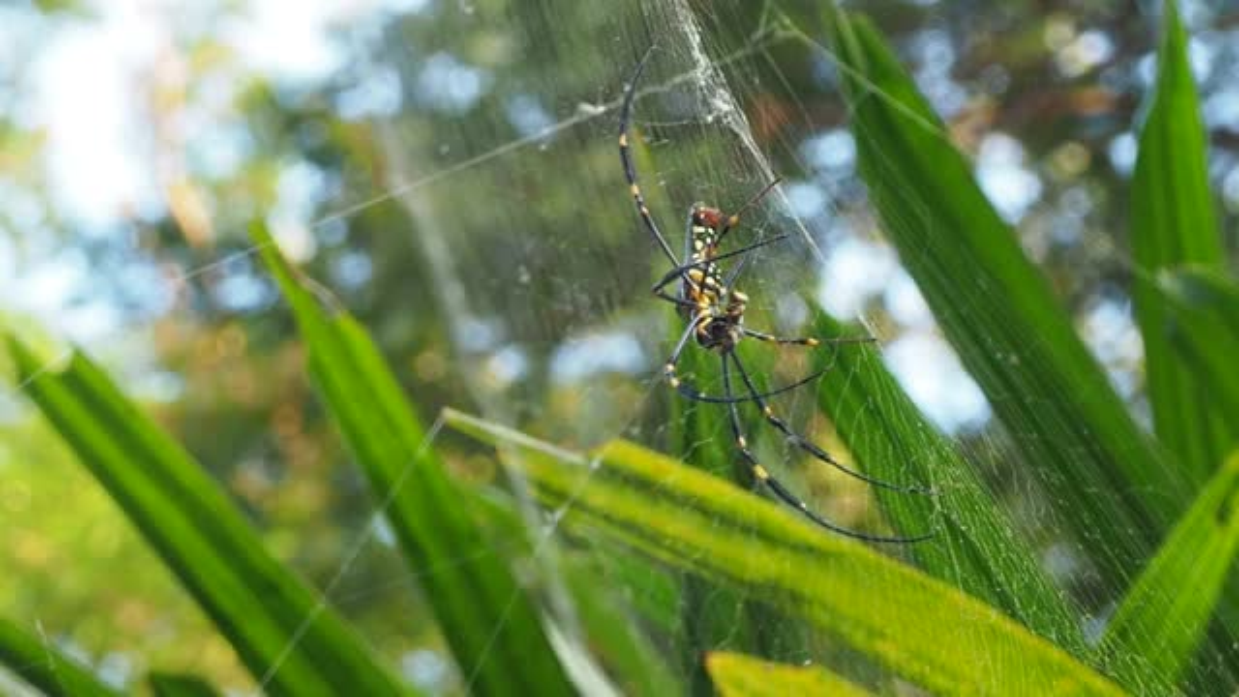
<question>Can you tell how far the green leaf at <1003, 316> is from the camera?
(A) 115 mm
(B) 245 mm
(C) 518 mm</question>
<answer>C</answer>
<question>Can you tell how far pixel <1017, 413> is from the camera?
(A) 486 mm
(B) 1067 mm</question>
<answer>A</answer>
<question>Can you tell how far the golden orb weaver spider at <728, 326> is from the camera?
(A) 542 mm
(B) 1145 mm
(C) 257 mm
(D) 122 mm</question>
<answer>A</answer>
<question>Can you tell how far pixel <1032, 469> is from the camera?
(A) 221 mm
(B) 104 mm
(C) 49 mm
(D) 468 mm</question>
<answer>D</answer>
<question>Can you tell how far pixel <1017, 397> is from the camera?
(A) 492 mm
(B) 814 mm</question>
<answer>A</answer>
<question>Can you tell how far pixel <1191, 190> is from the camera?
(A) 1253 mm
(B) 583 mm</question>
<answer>B</answer>
